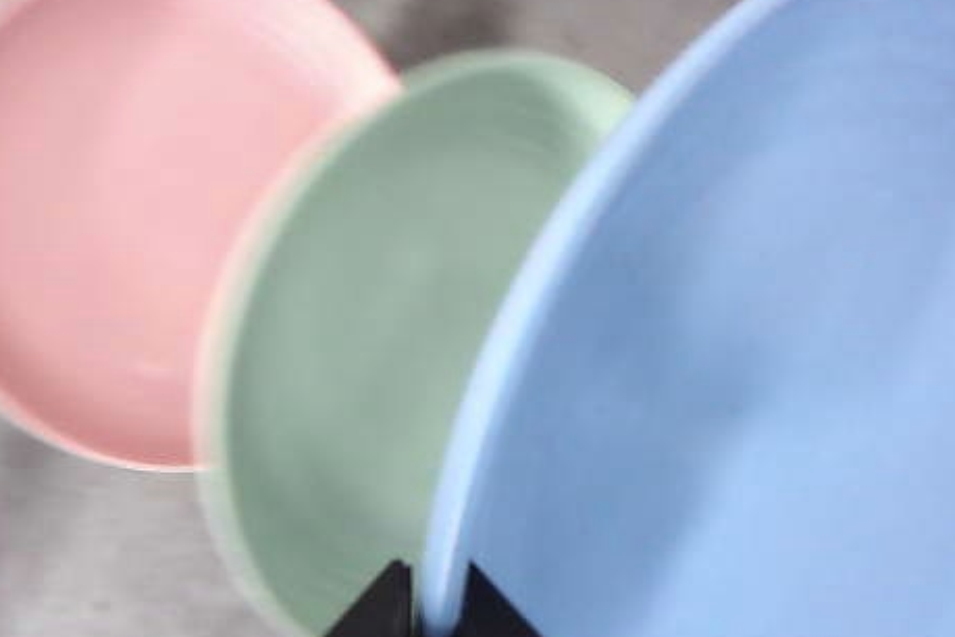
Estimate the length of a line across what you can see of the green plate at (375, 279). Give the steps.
Physical span ≈ 17.0 cm
Opposite edges: (246, 589), (496, 51)
Apparent span = √((496 - 246)² + (589 - 51)²) = 593 px
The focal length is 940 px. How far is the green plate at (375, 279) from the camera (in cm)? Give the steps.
Distance from the camera = focal length × physical span / apparent span = 940 × 17.0 / 593 = 26.9 cm
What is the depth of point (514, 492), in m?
0.13
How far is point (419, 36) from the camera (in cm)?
44.8
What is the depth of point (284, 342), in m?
0.27
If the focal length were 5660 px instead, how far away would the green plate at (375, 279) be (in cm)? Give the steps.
Distance from the camera = focal length × physical span / apparent span = 5660 × 17.0 / 593 = 162.3 cm
